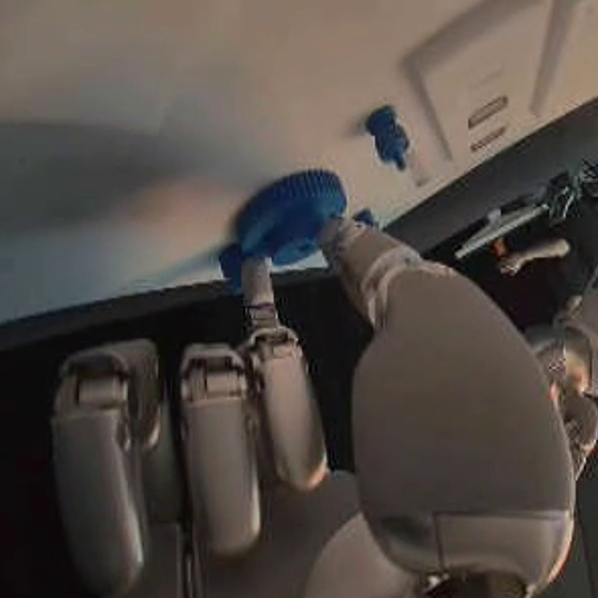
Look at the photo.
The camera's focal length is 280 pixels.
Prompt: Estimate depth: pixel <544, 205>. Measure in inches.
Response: ~42.2 in

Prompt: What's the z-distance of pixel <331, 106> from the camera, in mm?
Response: ~91 mm

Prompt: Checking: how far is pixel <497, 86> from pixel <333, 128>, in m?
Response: ~0.078 m

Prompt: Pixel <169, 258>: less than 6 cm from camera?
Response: Nope

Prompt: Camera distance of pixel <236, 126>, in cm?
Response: ~8.3 cm

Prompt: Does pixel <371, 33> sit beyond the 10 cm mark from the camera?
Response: Nope

